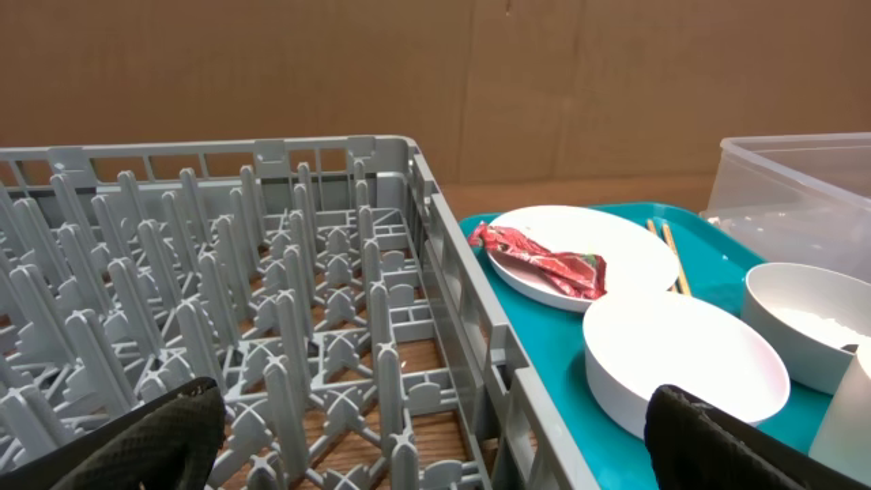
Prompt: Would lifting the large plate seen at (581, 230) straight up in the picture leave it on the right side of the image?
Response: yes

Prompt: Would shoving the large plate seen at (581, 230) leftward bring it closer to the middle of the picture?
Response: yes

